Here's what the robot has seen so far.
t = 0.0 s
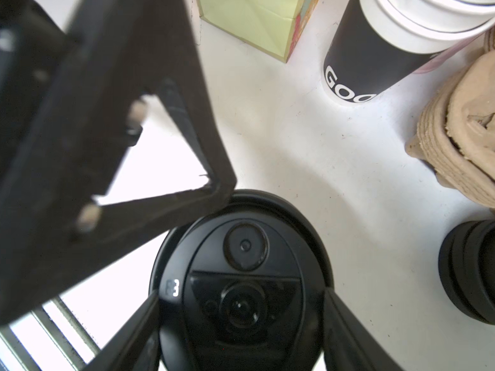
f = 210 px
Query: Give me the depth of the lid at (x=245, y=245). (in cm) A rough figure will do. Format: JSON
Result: {"answer_cm": 9}
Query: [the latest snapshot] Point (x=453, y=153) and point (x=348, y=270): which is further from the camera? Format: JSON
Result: {"answer": "point (x=348, y=270)"}
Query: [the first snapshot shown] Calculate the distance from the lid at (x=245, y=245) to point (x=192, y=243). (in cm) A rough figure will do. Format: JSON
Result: {"answer_cm": 2}
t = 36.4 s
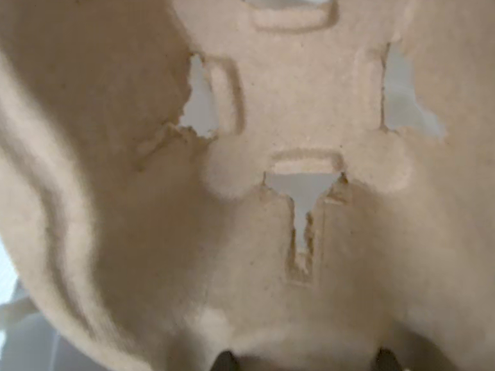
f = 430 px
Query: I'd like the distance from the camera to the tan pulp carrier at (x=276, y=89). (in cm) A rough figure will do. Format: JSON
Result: {"answer_cm": 10}
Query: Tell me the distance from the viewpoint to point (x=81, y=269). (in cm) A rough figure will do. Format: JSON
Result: {"answer_cm": 9}
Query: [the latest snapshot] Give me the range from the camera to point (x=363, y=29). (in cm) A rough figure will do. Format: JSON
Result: {"answer_cm": 9}
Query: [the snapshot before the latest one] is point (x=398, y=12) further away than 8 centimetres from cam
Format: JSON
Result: {"answer": true}
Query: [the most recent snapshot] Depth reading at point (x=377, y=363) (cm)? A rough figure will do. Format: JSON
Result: {"answer_cm": 9}
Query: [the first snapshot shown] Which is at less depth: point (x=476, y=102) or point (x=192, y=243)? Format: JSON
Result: {"answer": "point (x=192, y=243)"}
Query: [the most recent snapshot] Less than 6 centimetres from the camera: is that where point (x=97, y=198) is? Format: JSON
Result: {"answer": false}
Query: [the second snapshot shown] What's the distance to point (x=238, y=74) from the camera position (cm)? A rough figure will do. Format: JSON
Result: {"answer_cm": 10}
